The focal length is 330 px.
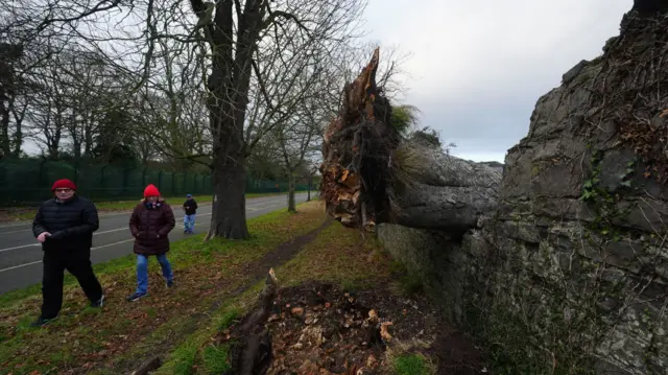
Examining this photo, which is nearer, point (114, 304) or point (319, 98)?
point (114, 304)

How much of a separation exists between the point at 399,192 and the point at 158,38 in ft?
20.0

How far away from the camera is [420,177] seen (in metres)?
3.61

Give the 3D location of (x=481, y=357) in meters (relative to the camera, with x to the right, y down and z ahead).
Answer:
(1.40, 1.62, 3.14)

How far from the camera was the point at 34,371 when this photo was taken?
11.3ft

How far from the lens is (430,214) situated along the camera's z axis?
142 inches

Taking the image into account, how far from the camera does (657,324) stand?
6.23 feet

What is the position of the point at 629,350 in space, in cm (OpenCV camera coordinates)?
(181, 99, 202)

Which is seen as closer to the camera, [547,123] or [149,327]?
[547,123]

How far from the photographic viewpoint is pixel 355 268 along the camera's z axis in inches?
266

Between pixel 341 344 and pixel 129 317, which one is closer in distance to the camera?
pixel 341 344

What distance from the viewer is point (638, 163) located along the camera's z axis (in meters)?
2.06

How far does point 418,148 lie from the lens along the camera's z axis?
149 inches

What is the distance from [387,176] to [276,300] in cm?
236

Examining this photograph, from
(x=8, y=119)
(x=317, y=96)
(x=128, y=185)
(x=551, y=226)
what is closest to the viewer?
(x=551, y=226)

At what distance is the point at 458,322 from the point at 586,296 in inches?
72.9

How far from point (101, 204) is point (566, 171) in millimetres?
24932

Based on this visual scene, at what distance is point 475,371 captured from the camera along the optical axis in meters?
2.93

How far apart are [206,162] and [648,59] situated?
10.3m

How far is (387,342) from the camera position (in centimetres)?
352

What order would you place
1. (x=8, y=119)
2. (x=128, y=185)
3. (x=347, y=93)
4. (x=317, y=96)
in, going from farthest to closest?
(x=128, y=185), (x=8, y=119), (x=317, y=96), (x=347, y=93)

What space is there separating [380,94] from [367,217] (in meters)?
1.34

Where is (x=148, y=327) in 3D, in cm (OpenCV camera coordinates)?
(-251, 190, 448)
